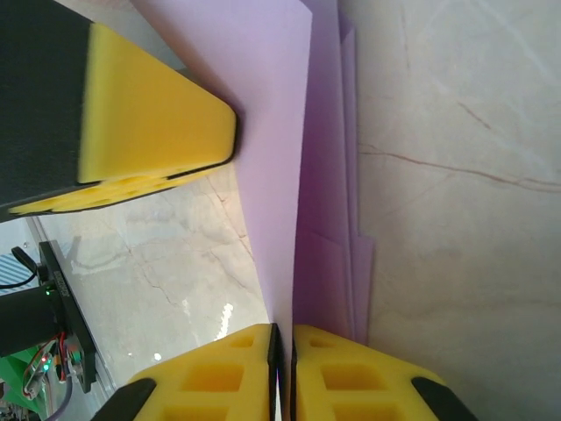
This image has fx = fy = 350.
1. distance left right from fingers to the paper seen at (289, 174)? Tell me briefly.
0.002 m right, more or less.
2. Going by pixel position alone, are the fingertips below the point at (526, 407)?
No.
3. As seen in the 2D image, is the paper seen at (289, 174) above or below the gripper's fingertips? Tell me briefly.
In the 2D image, the paper seen at (289, 174) is above the gripper's fingertips.
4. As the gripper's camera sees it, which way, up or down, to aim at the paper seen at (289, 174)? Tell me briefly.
Up.
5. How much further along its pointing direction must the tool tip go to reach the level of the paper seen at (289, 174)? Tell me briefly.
Approximately 0.014 m.
